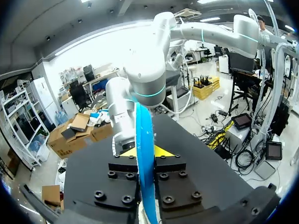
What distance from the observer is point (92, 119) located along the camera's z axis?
121.2 cm

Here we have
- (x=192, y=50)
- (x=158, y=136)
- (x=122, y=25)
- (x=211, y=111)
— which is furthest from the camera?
(x=192, y=50)

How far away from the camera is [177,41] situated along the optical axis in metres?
1.028

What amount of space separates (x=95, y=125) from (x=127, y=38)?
161.18 inches

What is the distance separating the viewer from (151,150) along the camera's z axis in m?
0.085

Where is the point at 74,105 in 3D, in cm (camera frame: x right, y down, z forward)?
(-250.2, -18.4, 289.9)

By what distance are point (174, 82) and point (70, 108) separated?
337.8 centimetres

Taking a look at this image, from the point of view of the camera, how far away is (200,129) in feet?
4.596

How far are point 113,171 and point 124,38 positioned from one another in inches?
189.30

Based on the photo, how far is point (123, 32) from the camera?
3.409 m

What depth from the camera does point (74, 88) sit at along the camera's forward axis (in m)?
2.587

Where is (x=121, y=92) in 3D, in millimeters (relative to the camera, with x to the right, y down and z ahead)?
(-91, -64, 333)

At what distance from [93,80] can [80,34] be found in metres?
2.053

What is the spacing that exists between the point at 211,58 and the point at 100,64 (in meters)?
5.948

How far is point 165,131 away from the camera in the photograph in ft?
1.644

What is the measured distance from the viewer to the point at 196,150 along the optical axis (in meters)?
0.361

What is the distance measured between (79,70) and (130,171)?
470.8 centimetres

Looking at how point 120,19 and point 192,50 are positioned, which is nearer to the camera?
point 120,19

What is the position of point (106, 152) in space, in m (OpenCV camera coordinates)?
(-0.214, 0.203, 0.470)

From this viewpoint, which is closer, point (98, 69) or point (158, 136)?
point (158, 136)

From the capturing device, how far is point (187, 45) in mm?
4526

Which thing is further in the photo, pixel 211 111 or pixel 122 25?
pixel 122 25

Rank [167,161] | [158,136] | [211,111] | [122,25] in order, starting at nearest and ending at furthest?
[167,161], [158,136], [211,111], [122,25]
